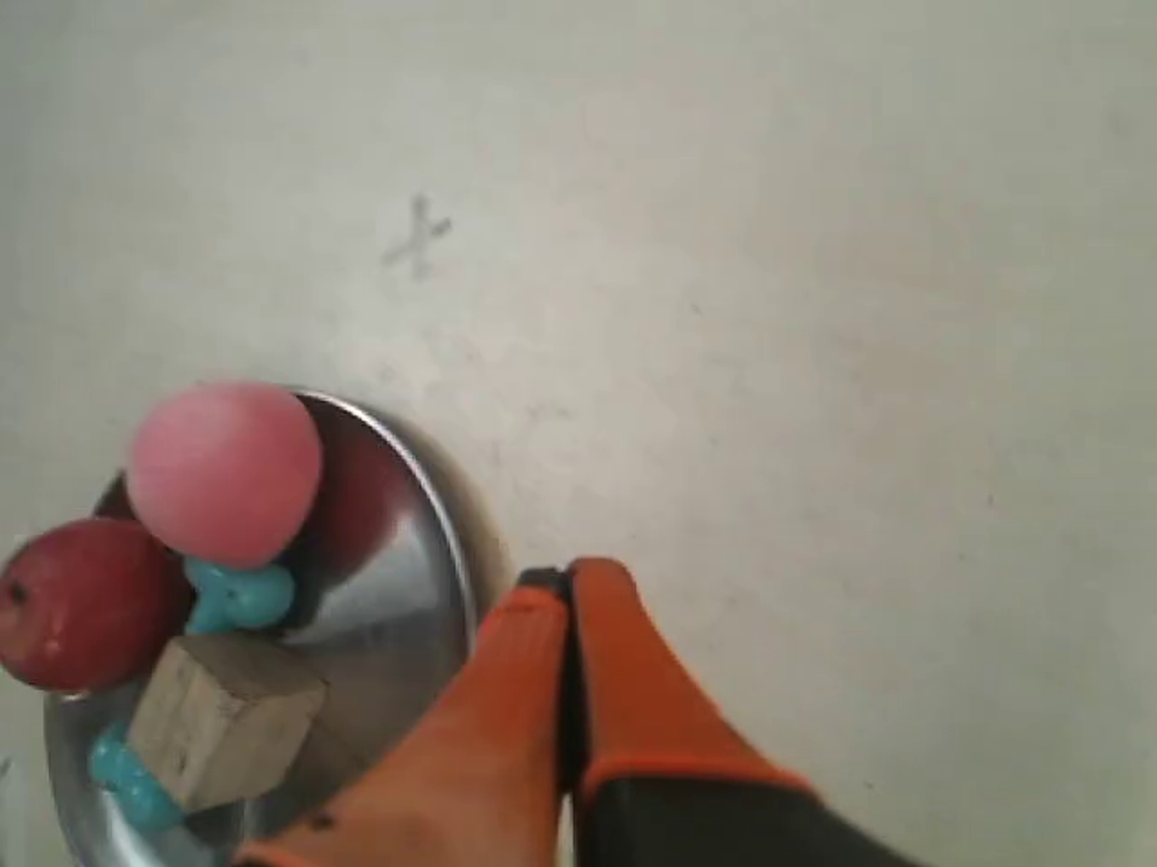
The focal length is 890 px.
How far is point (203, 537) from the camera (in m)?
0.359
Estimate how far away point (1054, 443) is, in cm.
28.3
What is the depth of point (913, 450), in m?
0.303
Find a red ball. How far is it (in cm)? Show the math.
Pixel: (226, 456)
Opposite edges: (197, 554), (250, 384)
Size in the image = sqrt((250 - 197)**2 + (554 - 384)**2) = 178 px
True size ~ 7.3 cm
Depth = focal length * true size / size in the image = 890 * 7.3 / 178 = 36.5 cm
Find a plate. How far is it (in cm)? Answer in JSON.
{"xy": [384, 618], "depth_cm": 38.8}
